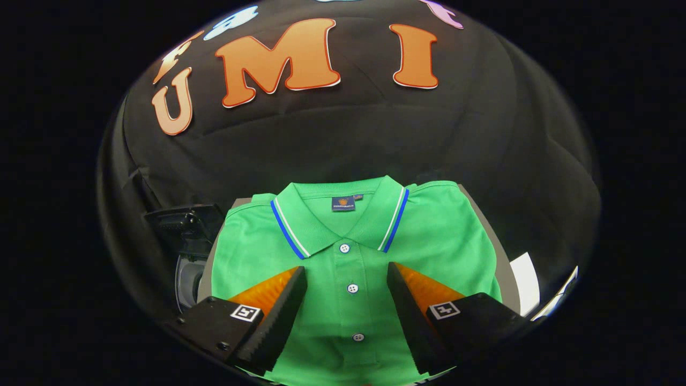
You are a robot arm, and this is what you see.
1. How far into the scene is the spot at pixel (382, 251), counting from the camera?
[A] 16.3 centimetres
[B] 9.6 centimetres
A
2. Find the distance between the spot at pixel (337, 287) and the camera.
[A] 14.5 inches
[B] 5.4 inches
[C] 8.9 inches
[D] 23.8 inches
B
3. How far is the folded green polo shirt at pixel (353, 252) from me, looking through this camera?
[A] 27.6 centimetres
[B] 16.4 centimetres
B
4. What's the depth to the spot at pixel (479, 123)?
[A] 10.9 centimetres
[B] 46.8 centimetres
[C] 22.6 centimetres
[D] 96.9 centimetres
B
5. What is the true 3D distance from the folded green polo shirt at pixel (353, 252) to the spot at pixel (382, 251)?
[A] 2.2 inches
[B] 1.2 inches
B
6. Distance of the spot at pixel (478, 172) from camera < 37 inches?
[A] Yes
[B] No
A
